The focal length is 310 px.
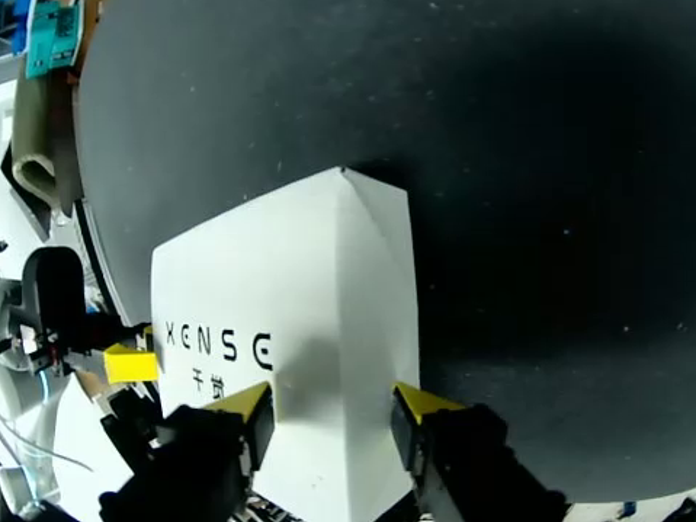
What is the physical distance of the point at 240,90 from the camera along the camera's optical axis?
0.158 m

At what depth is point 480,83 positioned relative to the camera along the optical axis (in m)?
0.094

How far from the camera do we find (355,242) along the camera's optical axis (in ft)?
0.336

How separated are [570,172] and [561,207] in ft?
0.045

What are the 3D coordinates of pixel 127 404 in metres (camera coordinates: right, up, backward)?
(-1.742, -1.148, -1.755)

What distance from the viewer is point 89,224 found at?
36.88 inches

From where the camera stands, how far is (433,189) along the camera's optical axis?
0.120 meters

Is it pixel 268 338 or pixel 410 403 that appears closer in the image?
pixel 410 403

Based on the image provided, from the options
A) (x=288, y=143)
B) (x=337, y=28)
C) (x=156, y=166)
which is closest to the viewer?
(x=337, y=28)

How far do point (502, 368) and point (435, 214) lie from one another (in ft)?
0.261

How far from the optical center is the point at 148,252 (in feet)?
1.089

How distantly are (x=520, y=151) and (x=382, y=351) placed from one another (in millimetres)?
91

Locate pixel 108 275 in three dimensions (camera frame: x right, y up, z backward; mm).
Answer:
(-975, -54, -963)

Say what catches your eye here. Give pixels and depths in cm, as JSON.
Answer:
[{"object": "box", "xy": [292, 304], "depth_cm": 10.8}]

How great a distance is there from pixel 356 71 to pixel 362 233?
77 mm

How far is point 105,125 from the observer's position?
0.333 m

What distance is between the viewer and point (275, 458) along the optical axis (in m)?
0.112

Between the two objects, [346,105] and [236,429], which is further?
[346,105]
